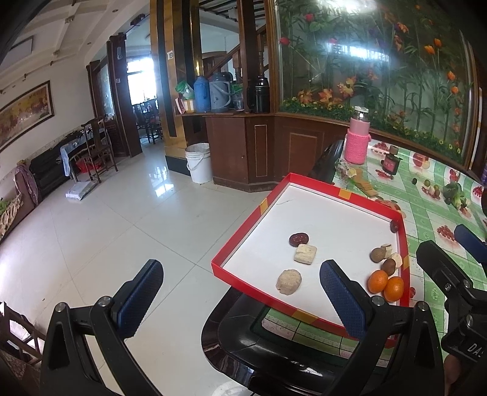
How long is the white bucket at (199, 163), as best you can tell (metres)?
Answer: Approximately 0.450 m
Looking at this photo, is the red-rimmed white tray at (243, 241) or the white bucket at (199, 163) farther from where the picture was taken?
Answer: The white bucket
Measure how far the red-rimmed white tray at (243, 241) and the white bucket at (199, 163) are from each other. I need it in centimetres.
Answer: Approximately 170.5 cm
